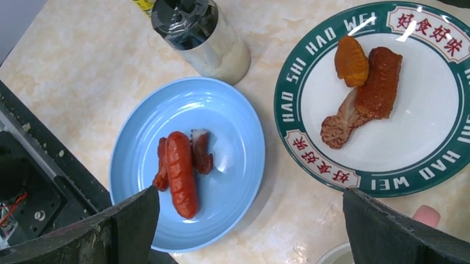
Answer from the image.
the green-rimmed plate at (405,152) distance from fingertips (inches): 8
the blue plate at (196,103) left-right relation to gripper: left
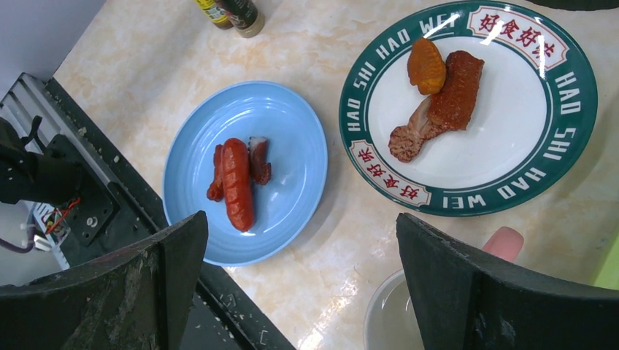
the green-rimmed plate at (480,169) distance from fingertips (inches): 7
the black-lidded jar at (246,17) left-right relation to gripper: left
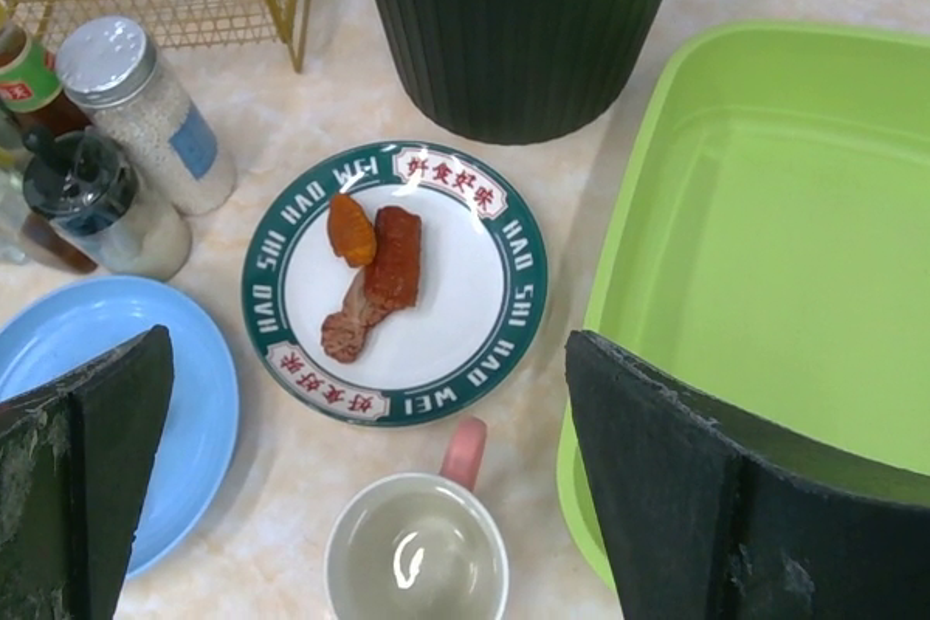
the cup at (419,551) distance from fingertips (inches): 10
